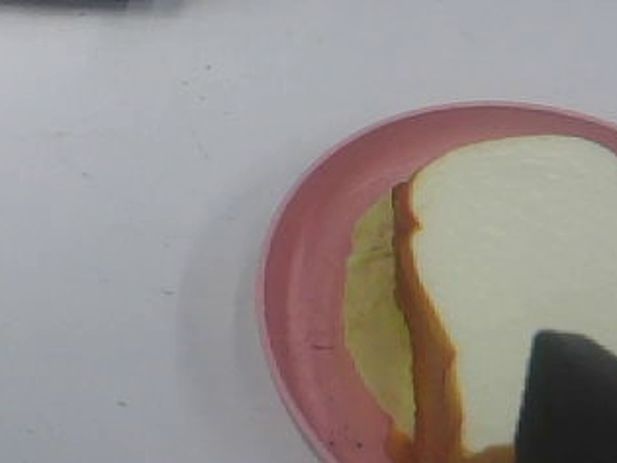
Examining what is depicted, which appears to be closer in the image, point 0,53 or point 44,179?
point 44,179

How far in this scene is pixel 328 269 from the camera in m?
0.422

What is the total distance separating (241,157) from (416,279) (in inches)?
5.38

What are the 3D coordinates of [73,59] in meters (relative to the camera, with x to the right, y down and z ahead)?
(-0.128, -0.093, 0.522)

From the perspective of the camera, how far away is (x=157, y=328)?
418mm

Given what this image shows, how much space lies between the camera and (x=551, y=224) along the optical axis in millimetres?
388

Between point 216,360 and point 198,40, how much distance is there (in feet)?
0.655

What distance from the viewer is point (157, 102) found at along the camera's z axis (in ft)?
1.641

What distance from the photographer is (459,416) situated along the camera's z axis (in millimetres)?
341

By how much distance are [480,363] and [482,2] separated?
26.3 cm

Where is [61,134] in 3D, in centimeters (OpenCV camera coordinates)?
(-12.5, -4.9, 48.8)

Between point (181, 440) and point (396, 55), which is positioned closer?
point (181, 440)

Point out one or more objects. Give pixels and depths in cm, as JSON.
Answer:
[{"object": "sandwich", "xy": [533, 287], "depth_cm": 37.1}, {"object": "round pink plate", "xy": [308, 308], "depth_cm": 41.2}]

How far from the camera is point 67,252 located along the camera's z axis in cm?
44.3

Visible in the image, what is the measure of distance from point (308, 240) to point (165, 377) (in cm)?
8.4

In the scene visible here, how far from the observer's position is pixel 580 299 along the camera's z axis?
1.212 feet

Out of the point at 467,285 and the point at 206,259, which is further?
the point at 206,259

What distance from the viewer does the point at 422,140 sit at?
0.452 meters
